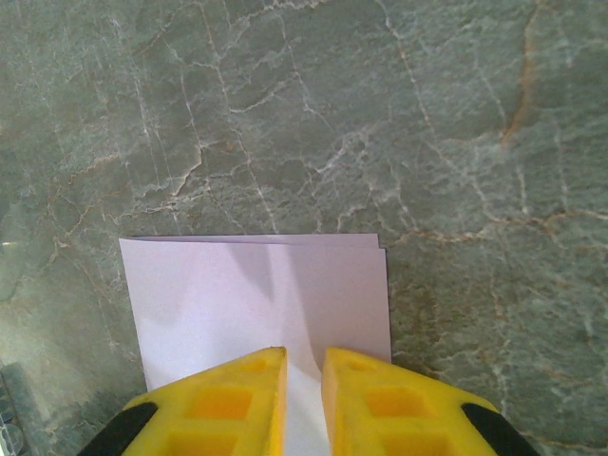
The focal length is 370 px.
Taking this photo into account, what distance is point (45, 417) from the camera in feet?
0.697

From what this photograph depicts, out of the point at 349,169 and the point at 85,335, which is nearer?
the point at 349,169

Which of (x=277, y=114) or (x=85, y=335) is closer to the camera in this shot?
(x=277, y=114)

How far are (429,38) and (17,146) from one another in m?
0.187

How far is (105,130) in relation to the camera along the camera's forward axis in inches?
5.07

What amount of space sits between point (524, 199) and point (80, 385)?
0.670ft

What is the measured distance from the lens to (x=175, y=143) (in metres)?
0.110

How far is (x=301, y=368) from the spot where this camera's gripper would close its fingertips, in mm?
6

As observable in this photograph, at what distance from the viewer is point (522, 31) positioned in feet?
0.196

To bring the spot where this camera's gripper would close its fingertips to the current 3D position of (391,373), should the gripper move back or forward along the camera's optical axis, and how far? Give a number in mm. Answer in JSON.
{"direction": "back", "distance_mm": 18}

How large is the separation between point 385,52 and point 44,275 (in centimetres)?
18.8

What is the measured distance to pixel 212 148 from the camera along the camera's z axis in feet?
0.335

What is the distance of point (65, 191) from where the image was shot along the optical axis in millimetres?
152

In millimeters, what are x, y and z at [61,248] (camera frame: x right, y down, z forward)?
(-110, 10, 164)

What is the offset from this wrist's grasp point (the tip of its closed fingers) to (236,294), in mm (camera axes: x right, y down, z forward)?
(-21, -15, 13)

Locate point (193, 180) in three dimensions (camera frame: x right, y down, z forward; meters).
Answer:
(-0.033, -0.013, 0.108)

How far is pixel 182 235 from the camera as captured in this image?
0.115 m

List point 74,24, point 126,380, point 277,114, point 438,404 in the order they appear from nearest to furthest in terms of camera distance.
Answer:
point 438,404 → point 277,114 → point 74,24 → point 126,380

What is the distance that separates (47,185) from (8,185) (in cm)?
4.4

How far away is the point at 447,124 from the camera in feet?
0.224

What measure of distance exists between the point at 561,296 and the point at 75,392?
21.1 cm

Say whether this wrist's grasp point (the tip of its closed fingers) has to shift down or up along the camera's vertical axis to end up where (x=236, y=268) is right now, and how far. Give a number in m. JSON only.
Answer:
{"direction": "up", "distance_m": 0.023}

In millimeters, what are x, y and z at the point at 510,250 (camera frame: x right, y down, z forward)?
(36, 5, 66)

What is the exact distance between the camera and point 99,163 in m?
0.135

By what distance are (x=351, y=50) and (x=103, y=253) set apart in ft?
0.398

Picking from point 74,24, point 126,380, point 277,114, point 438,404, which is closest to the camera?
point 438,404

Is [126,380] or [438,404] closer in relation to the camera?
[438,404]
